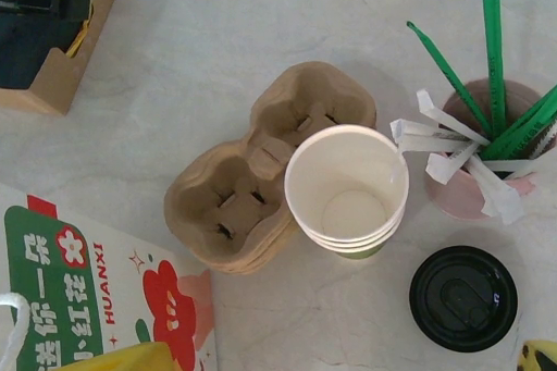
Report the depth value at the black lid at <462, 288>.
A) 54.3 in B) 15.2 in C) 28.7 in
B) 15.2 in
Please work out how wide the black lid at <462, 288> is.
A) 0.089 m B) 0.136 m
A) 0.089 m
